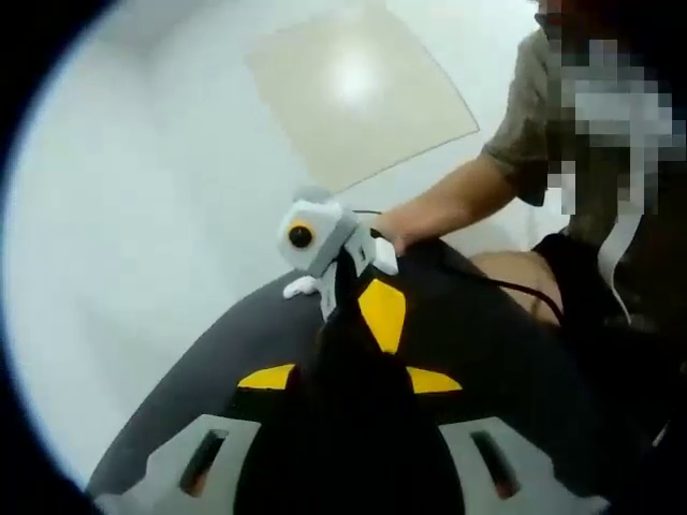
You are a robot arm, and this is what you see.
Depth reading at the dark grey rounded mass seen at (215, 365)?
About 28.6 cm.
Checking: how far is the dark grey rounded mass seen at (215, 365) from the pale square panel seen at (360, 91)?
About 80.3 cm.
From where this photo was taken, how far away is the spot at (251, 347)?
About 28.6 cm.
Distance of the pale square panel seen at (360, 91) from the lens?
About 57.3 cm.
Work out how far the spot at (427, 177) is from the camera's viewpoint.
About 66.4 cm.
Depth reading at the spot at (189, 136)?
About 59.3 cm.
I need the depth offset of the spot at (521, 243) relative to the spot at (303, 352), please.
About 50.0 cm.
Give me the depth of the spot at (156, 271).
About 49.7 cm.
